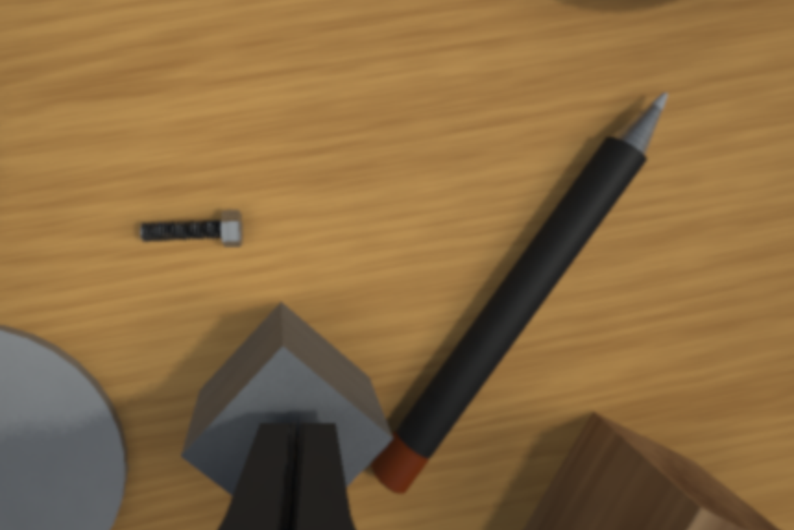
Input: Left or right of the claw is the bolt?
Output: For the bolt, it's left.
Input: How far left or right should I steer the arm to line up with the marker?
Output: Probably 2.4 in to the right.
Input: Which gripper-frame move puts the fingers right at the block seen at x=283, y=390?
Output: Move 0.2 in to the left, 0.4 in up and 0.3 in forward.
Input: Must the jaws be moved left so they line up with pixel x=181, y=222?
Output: Yes
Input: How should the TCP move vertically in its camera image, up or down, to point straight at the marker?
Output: Up, toward the marker.
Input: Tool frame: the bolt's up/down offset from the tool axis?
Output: 1.3 in up in the tool frame.
